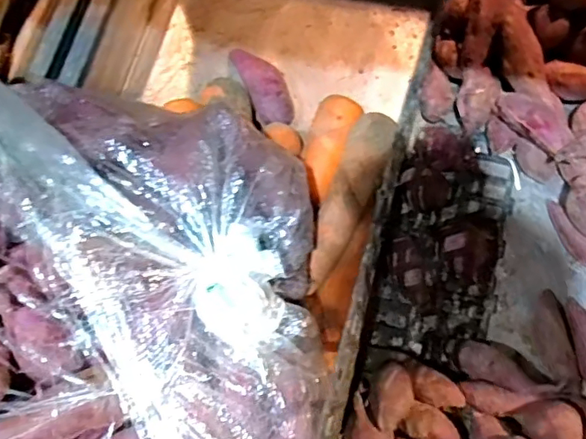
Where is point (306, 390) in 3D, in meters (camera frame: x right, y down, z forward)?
(0.010, 0.112, 0.377)

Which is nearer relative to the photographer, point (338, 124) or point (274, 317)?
point (274, 317)

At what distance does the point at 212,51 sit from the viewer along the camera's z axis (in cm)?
64.6

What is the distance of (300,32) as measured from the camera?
25.07 inches

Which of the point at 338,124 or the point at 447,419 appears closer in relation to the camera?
the point at 447,419

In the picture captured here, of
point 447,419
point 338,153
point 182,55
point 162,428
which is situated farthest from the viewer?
point 182,55

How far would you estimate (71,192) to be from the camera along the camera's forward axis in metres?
0.375

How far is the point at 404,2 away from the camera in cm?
73.9

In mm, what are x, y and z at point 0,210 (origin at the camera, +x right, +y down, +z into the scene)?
(-184, -6, 394)

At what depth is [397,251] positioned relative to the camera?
501 millimetres

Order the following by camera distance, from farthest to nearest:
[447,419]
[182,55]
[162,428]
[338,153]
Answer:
[182,55] → [338,153] → [447,419] → [162,428]

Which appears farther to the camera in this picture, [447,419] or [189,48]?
[189,48]

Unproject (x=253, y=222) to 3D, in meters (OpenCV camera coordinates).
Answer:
(-0.024, 0.002, 0.387)

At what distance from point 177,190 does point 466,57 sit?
0.295 metres

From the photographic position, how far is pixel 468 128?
1.739 ft

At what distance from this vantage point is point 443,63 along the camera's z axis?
55.0cm

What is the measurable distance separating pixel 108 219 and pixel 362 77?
1.090 ft

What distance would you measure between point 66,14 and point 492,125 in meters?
0.439

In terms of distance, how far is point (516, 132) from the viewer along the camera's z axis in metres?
0.510

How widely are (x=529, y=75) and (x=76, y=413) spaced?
45.1cm

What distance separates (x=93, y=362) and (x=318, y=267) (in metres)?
0.188

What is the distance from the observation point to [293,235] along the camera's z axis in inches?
16.41

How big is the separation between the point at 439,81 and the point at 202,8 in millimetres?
286
